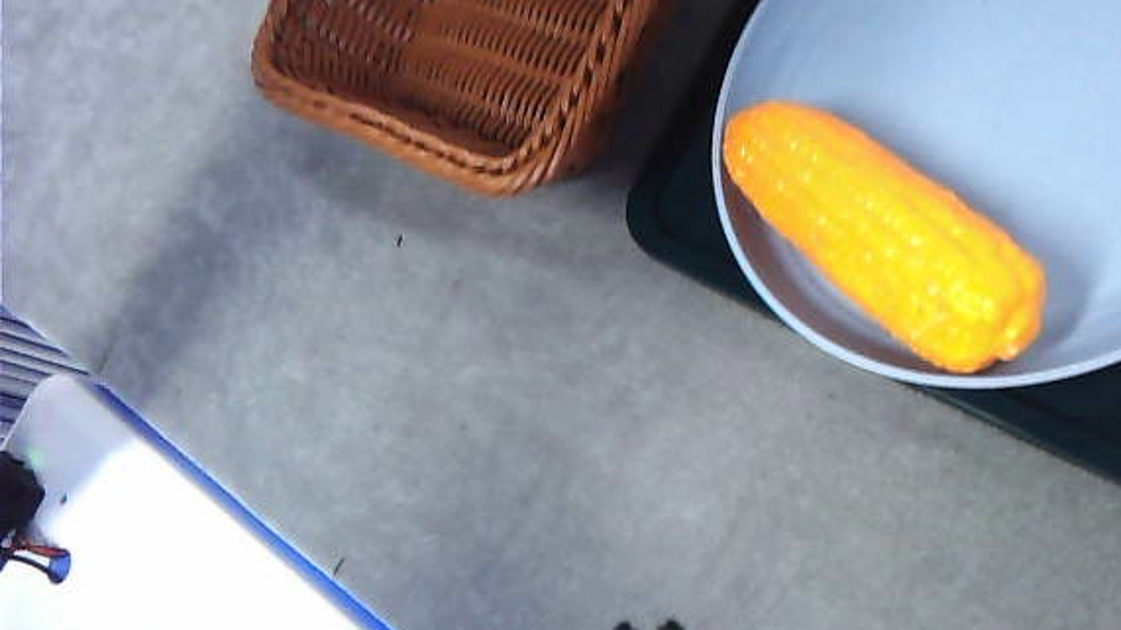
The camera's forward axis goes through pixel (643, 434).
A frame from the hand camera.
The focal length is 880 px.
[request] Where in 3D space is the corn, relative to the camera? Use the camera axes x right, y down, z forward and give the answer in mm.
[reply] 78, -65, 289
